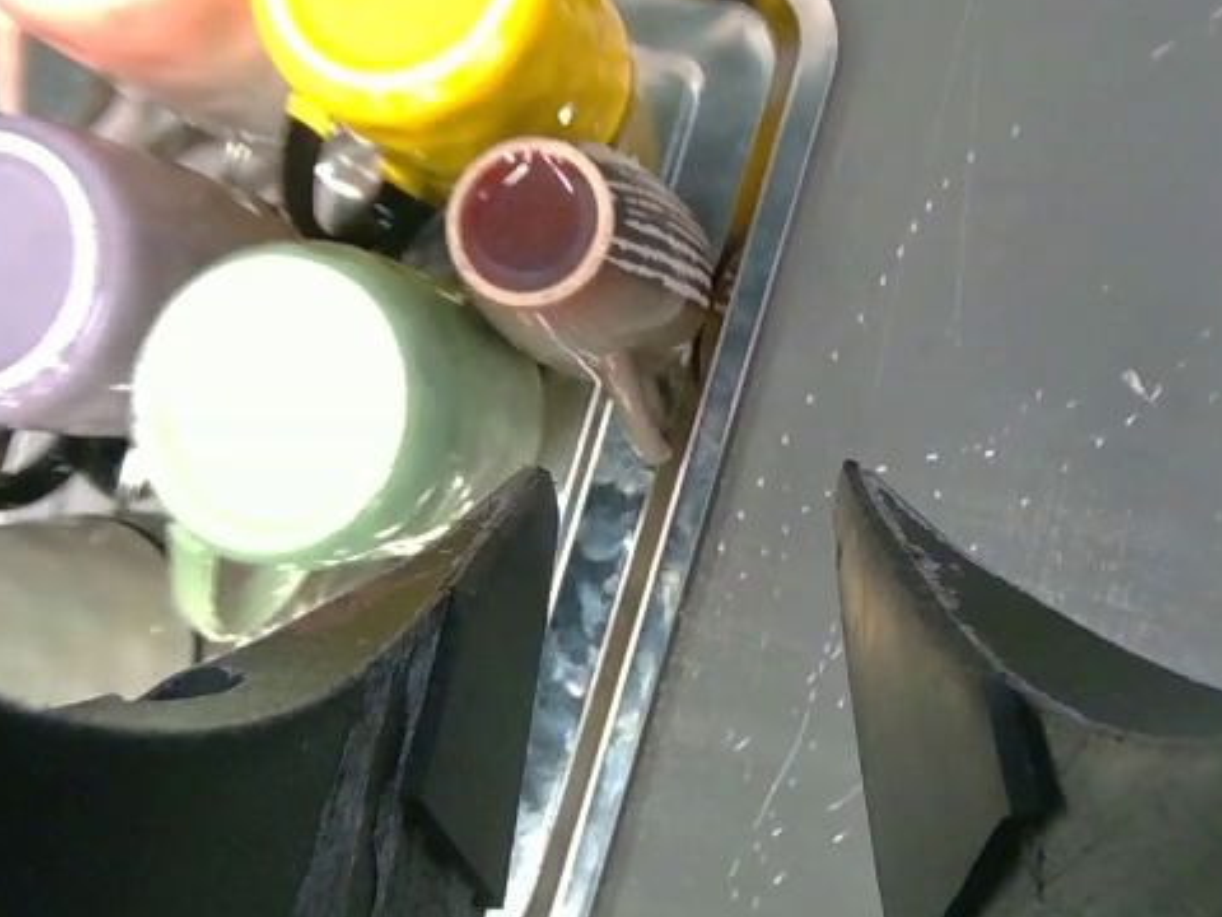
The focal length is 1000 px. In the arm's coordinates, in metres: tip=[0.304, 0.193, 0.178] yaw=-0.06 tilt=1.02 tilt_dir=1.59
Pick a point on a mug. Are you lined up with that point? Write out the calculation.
Mug: pixel (581, 255)
Going straight down, the gripper lands at: (768, 493)
Offset right in the image ≈ -0.038 m
Offset up in the image ≈ 0.056 m
Image right, in the arm's axes = (cos(yaw), sin(yaw)) = (cos(-0.06), sin(-0.06)) = (0.998, -0.060)
Image up, in the arm's axes = (-sin(yaw), cos(yaw)) = (0.060, 0.998)
Move = offset right × image right + offset up × image up = -0.038 × (0.998, -0.060) + 0.056 × (0.060, 0.998) = (-0.035, 0.058) m
Target = tip + move = (0.304, 0.193) + (-0.035, 0.058) = (0.269, 0.251) m
Distance to move = √((-0.035)² + 0.058²) = 0.068 m
Lined up (within 0.02 m)? 0.068 ≥ 0.02, so no
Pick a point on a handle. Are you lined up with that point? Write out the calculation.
Handle: pixel (95, 459)
Going straight down, the gripper lands at: (768, 493)
Offset right in the image ≈ -0.230 m
Offset up in the image ≈ 0.009 m
Image right, in the arm's axes = (cos(yaw), sin(yaw)) = (cos(-0.06), sin(-0.06)) = (0.998, -0.060)
Image up, in the arm's axes = (-sin(yaw), cos(yaw)) = (0.060, 0.998)
Move = offset right × image right + offset up × image up = -0.230 × (0.998, -0.060) + 0.009 × (0.060, 0.998) = (-0.229, 0.023) m
Target = tip + move = (0.304, 0.193) + (-0.229, 0.023) = (0.075, 0.216) m
Distance to move = √((-0.229)² + 0.023²) = 0.230 m
Lined up (within 0.02 m)? 0.230 ≥ 0.02, so no
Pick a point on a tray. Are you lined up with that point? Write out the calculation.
Tray: pixel (729, 16)
Going straight down, the gripper lands at: (768, 493)
Offset right in the image ≈ -0.012 m
Offset up in the image ≈ 0.156 m
Image right, in the arm's axes = (cos(yaw), sin(yaw)) = (cos(-0.06), sin(-0.06)) = (0.998, -0.060)
Image up, in the arm's axes = (-sin(yaw), cos(yaw)) = (0.060, 0.998)
Move = offset right × image right + offset up × image up = -0.012 × (0.998, -0.060) + 0.156 × (0.060, 0.998) = (-0.003, 0.156) m
Target = tip + move = (0.304, 0.193) + (-0.003, 0.156) = (0.301, 0.349) m
Distance to move = √((-0.003)² + 0.156²) = 0.156 m
Lined up (within 0.02 m)? 0.156 ≥ 0.02, so no
